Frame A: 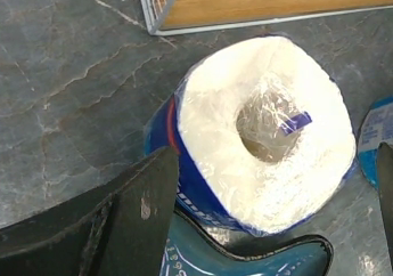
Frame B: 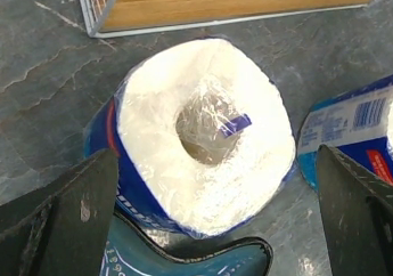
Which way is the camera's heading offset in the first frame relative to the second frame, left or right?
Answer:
left
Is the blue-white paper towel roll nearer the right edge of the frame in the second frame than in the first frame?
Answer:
no
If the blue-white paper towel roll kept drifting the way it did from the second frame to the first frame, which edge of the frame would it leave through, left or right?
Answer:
right
